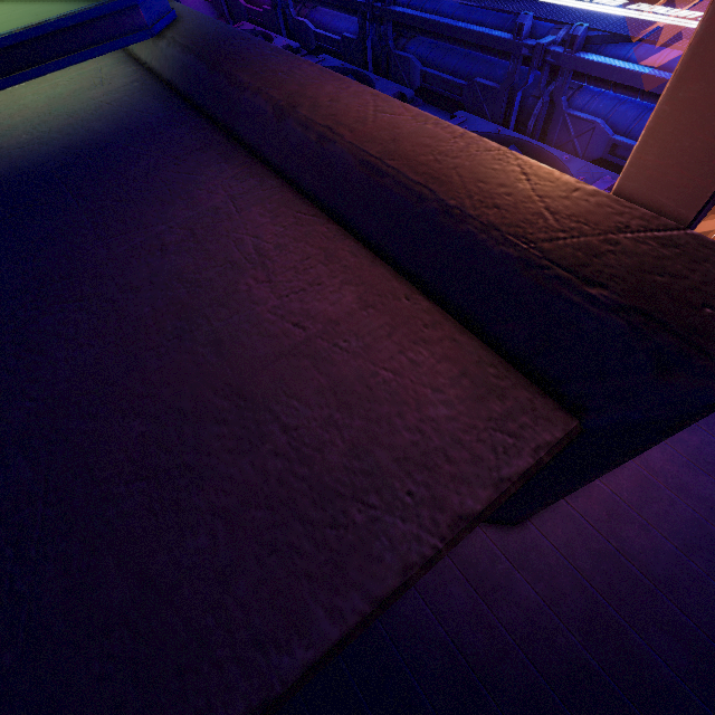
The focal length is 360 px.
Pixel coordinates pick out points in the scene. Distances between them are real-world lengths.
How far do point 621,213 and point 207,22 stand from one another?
18.7ft

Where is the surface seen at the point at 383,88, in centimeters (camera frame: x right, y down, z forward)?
(63, -649, 863)

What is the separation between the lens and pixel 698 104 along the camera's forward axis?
1.70 m

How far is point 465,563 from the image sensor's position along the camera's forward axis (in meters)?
4.01

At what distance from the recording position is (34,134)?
4336mm

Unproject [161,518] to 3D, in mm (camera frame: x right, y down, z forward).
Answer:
(-932, 768, 1700)

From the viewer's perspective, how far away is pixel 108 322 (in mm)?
2453

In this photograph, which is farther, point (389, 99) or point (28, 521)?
point (389, 99)

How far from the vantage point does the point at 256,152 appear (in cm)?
342

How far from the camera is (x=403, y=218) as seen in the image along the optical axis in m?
2.32

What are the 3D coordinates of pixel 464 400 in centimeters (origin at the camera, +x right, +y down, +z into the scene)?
(55, 22, 185)

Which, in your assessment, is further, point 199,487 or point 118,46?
point 118,46

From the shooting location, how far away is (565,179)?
83.4 inches

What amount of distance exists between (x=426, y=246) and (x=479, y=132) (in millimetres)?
6518

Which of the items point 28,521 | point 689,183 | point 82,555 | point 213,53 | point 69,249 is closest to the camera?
point 82,555

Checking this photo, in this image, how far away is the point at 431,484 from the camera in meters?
1.65

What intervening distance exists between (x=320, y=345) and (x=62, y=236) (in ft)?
8.84

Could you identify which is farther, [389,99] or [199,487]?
[389,99]

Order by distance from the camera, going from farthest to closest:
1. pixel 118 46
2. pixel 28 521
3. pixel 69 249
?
pixel 118 46 → pixel 69 249 → pixel 28 521

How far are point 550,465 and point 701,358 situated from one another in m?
1.07

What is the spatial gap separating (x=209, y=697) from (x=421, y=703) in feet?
10.4

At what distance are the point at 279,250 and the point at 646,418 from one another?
239cm

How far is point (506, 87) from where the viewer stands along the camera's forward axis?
7.27 meters
